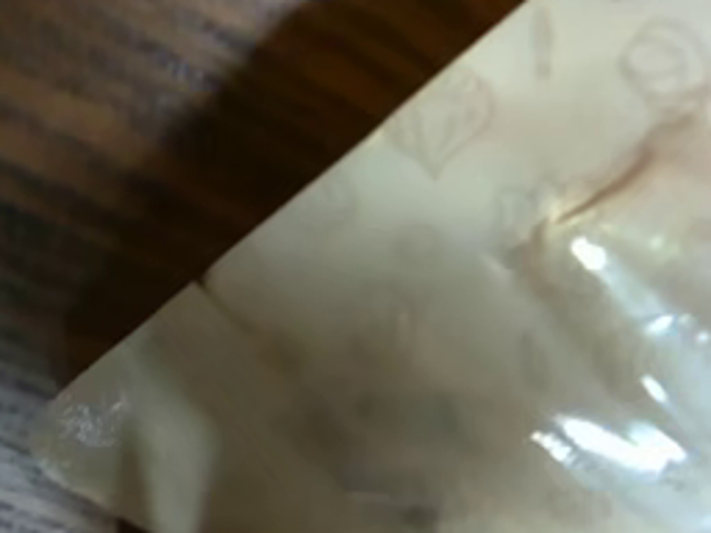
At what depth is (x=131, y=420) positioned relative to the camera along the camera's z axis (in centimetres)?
8.0

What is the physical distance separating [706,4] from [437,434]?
0.134ft

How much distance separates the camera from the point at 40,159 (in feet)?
0.211

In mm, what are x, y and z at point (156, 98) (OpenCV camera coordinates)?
(-14, -12, 63)

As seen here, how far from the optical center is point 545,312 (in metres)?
0.079

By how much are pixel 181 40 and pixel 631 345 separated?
4.6 centimetres

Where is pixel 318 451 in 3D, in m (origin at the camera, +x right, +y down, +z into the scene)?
(-0.004, 0.017, 0.085)

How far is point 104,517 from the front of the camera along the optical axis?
8.8cm

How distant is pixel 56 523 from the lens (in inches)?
3.47

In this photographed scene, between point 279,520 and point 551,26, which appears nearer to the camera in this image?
point 551,26

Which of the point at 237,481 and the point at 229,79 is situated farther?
the point at 237,481

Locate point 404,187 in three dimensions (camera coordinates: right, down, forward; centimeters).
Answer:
(0.3, -0.6, 7.1)

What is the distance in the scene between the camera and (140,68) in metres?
0.062

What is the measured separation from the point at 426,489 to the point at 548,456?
12 millimetres

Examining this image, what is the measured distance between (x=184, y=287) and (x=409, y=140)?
0.070 ft

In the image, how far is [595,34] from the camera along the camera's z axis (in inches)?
2.67

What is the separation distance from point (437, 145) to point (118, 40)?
0.025 metres

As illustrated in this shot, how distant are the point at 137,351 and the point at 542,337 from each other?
3.4 centimetres

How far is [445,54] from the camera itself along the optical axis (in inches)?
2.60

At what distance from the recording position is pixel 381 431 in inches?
3.32
